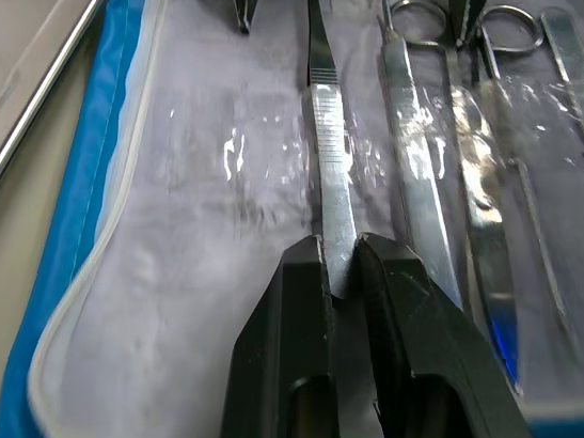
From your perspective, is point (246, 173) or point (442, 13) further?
point (442, 13)

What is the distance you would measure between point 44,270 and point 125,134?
4.5 cm

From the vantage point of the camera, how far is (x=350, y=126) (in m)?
0.127

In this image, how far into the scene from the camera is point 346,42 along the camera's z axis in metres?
0.146

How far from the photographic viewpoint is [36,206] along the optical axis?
0.123m

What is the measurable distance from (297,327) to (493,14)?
14.5 centimetres

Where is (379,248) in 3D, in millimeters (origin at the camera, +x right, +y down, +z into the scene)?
(18, 6, 85)

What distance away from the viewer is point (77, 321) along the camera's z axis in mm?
97

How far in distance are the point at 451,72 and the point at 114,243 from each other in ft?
0.382

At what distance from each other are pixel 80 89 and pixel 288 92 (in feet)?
0.228

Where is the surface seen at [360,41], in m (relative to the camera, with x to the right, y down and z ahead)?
(0.024, -0.063, 0.146)

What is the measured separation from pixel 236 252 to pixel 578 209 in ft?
0.303

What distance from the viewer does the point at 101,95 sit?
0.129 meters

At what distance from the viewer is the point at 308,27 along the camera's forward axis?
0.150 metres

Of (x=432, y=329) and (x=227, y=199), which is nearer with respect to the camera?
(x=432, y=329)

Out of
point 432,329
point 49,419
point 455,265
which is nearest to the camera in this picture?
point 432,329

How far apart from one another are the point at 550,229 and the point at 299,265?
7.5 cm

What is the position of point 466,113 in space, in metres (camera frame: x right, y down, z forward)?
(0.054, -0.033, 0.129)

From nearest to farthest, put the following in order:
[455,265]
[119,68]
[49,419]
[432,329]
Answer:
[432,329], [49,419], [455,265], [119,68]

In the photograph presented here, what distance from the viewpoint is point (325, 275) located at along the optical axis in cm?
7.6

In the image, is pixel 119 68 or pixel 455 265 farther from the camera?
pixel 119 68

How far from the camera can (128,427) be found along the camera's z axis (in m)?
0.087

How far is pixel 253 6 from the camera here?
0.484ft
